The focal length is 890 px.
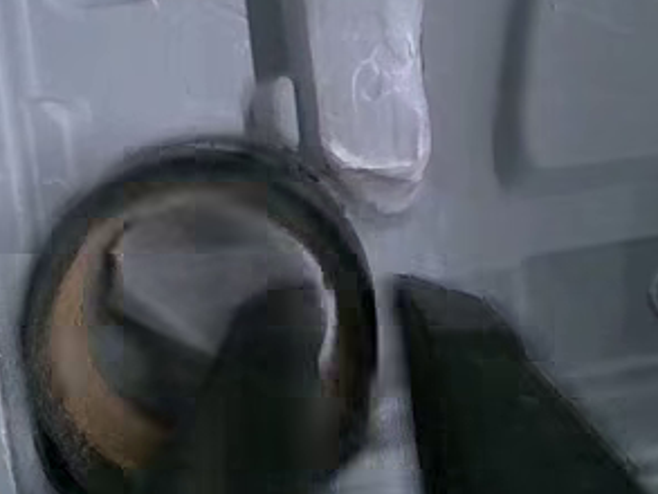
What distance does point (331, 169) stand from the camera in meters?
0.109

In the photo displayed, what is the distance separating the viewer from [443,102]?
0.116 m

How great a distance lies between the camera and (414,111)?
10.8cm

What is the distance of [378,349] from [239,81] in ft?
0.121

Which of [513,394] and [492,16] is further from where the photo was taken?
[492,16]

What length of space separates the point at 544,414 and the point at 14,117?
0.068 m

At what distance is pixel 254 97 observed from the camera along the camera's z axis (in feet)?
0.360

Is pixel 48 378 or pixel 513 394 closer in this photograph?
pixel 513 394

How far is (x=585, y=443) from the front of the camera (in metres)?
0.070

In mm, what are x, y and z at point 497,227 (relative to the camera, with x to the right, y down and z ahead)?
(22, -3, 118)

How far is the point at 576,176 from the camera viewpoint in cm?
12.0

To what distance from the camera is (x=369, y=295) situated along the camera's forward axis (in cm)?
10.4

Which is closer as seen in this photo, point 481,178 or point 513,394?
point 513,394

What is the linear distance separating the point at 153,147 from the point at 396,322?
0.118ft

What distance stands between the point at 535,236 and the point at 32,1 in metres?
0.071

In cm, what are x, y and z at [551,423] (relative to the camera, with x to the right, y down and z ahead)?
(1.8, 1.4, 7.2)

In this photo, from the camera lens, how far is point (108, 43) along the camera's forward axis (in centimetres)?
10.6

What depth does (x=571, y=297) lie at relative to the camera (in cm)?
12.1

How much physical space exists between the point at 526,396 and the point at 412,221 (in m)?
0.044

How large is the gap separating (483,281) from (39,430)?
2.31 inches

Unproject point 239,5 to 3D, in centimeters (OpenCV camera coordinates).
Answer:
(-1.1, -3.0, 10.9)
